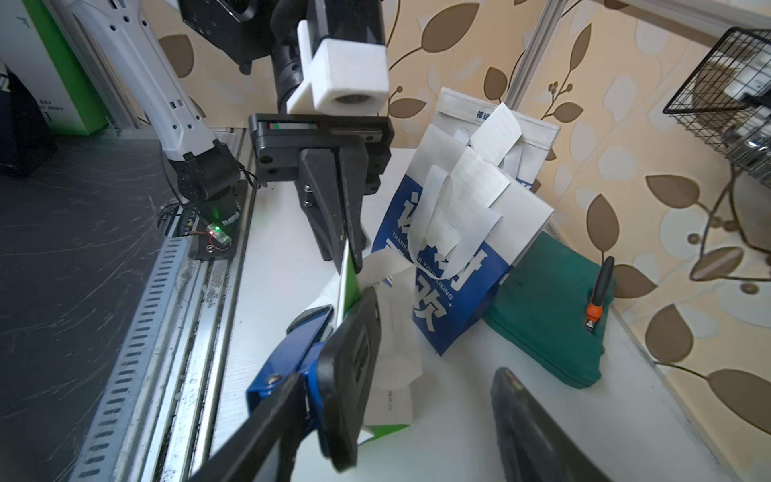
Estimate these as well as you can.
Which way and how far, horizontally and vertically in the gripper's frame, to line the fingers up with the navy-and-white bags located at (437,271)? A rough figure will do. 6 cm to the right; 13 cm down
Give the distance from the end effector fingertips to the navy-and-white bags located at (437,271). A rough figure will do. around 31 cm
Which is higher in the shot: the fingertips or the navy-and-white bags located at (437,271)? the navy-and-white bags located at (437,271)
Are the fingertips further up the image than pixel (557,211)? no
